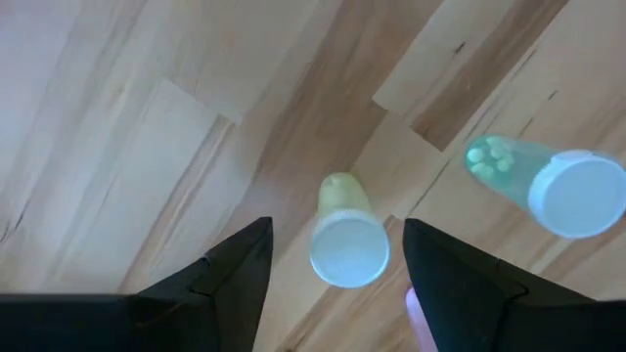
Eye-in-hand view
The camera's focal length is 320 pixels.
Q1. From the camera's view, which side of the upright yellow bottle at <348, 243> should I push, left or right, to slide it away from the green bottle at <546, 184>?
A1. right

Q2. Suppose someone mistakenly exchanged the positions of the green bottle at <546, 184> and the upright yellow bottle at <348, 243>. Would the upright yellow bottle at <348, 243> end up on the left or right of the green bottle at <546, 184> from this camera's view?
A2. right

